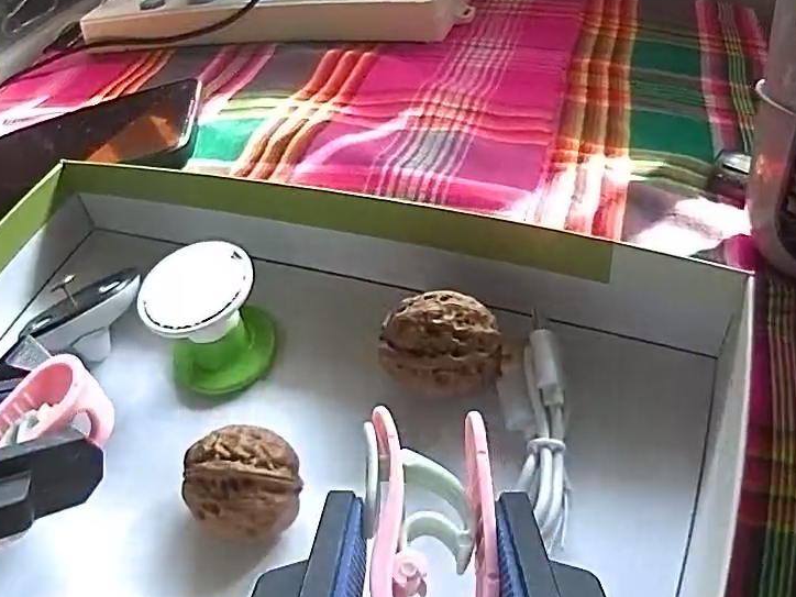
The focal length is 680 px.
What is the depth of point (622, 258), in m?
0.17
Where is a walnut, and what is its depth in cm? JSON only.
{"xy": [244, 471], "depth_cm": 15.1}
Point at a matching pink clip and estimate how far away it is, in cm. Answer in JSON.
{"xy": [470, 535], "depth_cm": 11.7}
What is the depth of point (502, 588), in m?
0.10
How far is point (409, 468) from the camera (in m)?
0.12
